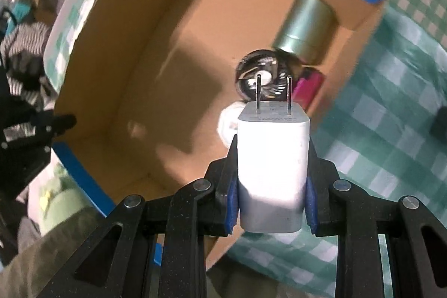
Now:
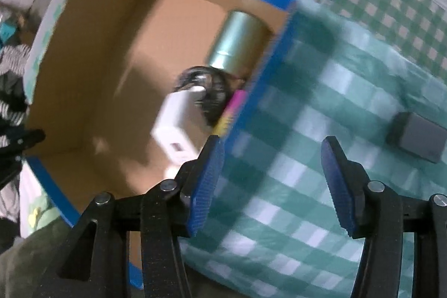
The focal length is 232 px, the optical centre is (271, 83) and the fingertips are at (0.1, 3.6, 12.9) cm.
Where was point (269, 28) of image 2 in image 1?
[336, 16]
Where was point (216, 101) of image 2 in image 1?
[280, 86]
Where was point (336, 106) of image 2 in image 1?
[391, 97]
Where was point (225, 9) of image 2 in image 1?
out of view
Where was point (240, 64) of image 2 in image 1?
[311, 50]
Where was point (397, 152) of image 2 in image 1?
[438, 144]
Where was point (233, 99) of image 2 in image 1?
[299, 85]
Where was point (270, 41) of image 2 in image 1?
[339, 29]
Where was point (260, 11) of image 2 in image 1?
out of view
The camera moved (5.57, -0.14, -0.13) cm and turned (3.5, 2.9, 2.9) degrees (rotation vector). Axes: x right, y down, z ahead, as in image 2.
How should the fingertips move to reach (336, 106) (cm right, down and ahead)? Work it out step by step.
Match in image 1: (391, 97)
Lens distortion: too large to triangulate
Depth by eye ≈ 25.1 cm
Right of the camera ≈ 7.2 cm
Down from the camera ≈ 2.6 cm
Offset = (right, down, depth) - fingertips = (7.2, 2.6, 25.1) - (0.1, 3.6, 12.9) = (7.1, -1.0, 12.2) cm
Between the fingers? no
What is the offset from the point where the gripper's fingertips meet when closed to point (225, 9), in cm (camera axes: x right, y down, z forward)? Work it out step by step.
Match in image 1: out of view, so can't triangulate
Depth by eye ≈ 26.1 cm
Right of the camera ≈ -5.5 cm
Down from the camera ≈ -8.7 cm
Offset = (right, down, depth) - fingertips = (-5.5, -8.7, 26.1) - (0.1, 3.6, 12.9) = (-5.6, -12.3, 13.2) cm
Between the fingers? no
